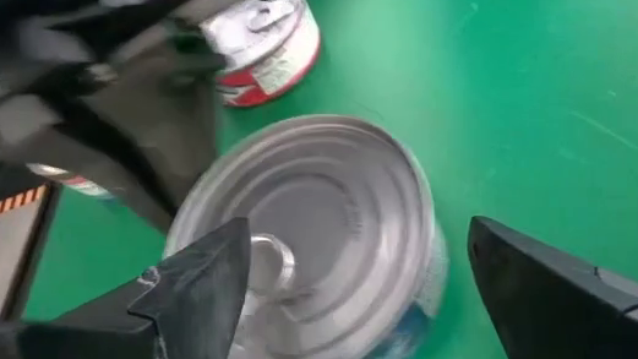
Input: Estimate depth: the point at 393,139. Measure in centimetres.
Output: About 12.1 centimetres
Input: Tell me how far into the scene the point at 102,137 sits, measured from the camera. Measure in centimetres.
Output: About 14.2 centimetres
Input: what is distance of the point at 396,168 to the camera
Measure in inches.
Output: About 4.7 inches
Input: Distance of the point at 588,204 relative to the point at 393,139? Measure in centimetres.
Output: About 8.9 centimetres
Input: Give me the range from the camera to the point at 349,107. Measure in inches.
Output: About 8.7 inches
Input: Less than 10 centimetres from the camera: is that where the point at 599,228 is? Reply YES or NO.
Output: NO
